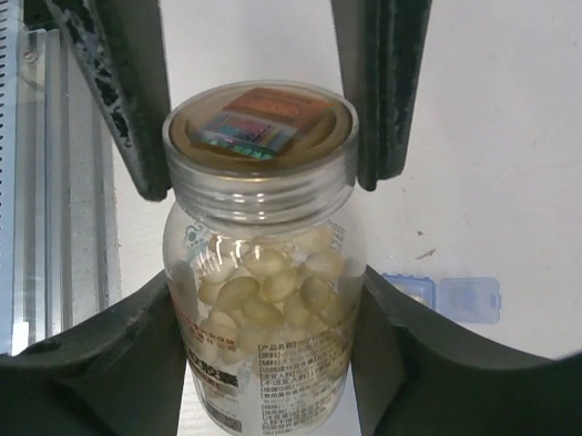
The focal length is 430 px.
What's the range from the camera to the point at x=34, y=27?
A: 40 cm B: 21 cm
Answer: A
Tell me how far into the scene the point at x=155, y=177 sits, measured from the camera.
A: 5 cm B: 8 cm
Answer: B
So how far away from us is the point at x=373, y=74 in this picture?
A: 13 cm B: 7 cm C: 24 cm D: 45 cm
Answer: B
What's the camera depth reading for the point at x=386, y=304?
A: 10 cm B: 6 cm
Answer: A
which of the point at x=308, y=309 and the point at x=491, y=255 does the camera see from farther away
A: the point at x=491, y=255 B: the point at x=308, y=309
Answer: A
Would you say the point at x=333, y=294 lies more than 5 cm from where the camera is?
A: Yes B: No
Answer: A
